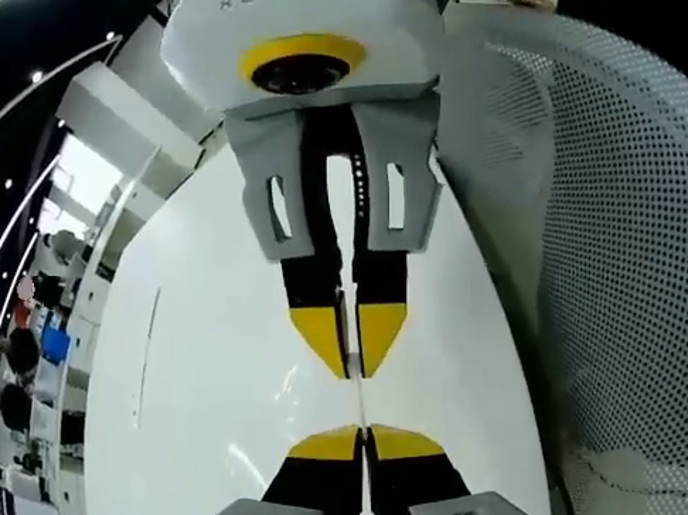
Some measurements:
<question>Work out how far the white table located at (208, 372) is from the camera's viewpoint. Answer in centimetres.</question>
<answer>33.5 centimetres</answer>
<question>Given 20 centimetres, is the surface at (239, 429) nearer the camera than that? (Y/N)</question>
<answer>N</answer>
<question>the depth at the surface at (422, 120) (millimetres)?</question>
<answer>95 millimetres</answer>
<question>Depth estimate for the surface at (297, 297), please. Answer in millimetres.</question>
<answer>131 millimetres</answer>
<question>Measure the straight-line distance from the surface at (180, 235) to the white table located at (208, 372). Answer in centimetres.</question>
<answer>42.0 centimetres</answer>
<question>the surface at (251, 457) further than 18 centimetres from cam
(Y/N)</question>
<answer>Y</answer>
